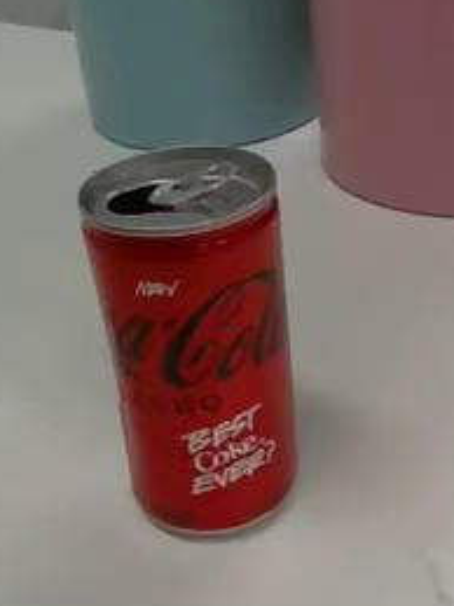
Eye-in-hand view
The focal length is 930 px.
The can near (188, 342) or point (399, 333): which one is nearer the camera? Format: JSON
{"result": "can near (188, 342)"}
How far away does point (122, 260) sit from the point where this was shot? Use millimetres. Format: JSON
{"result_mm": 226}
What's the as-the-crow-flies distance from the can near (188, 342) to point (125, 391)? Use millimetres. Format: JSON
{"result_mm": 30}
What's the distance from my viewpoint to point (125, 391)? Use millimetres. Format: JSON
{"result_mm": 254}
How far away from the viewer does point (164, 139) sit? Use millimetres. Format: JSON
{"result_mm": 523}
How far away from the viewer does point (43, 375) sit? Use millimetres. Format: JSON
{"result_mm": 351}
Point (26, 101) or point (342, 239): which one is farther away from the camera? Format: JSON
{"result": "point (26, 101)"}
